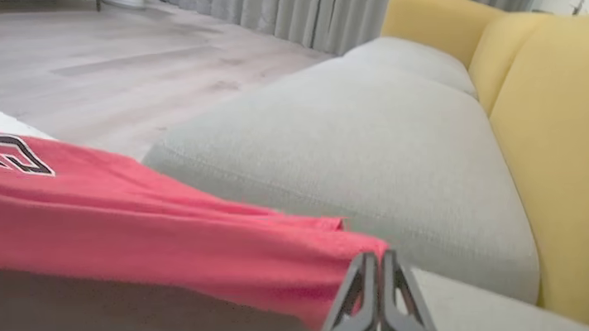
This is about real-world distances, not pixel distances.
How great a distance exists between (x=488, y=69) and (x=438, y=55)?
520 millimetres

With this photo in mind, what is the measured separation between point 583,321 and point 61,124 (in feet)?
4.52

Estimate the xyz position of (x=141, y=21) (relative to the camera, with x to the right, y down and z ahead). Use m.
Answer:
(-0.928, -0.879, 2.912)

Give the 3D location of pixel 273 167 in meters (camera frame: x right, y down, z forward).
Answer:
(-0.025, 0.004, 0.529)

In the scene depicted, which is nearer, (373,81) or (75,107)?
(373,81)

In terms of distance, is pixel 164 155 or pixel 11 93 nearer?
pixel 164 155

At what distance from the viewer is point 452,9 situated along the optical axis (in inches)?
93.15

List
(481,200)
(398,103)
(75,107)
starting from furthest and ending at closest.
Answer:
(75,107), (398,103), (481,200)

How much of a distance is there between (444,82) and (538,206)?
943 mm

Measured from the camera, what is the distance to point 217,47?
8.890ft

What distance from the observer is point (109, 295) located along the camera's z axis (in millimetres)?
237

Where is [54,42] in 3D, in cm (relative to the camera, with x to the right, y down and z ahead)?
(-102.9, -52.1, 208.0)

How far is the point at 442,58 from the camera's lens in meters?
2.06

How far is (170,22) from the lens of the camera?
10.052 feet

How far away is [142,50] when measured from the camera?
226.3 cm

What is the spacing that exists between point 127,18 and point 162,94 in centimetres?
141.9

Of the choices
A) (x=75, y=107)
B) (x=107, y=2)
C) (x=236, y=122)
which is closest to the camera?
(x=236, y=122)

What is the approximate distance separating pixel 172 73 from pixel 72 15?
1.00 meters

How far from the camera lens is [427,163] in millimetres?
603

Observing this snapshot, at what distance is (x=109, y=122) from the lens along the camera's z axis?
140.5 cm

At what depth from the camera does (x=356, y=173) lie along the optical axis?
21.02 inches

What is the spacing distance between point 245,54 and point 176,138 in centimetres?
225.0

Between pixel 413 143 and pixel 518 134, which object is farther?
pixel 518 134
